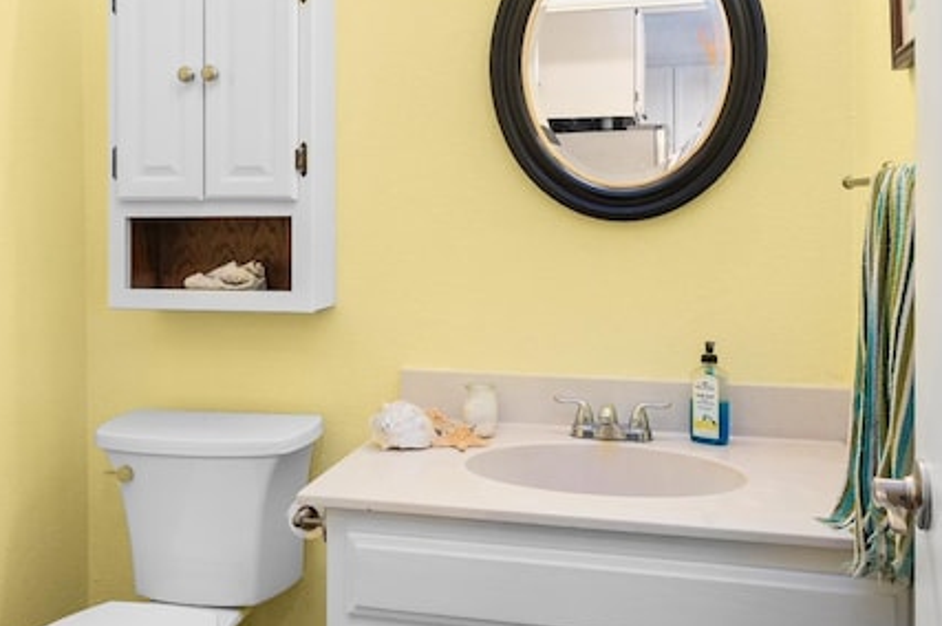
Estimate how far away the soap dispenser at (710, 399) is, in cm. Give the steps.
Opposite edges: (710, 340), (709, 445)
Actual size ~ 20.7 cm
Size in the image = sqrt((710 - 709)**2 + (445 - 340)**2) = 105 px
Focal length ~ 950 px
Distance from the camera = focal length * actual size / size in the image = 950 * 20.7 / 105 = 187.3 cm
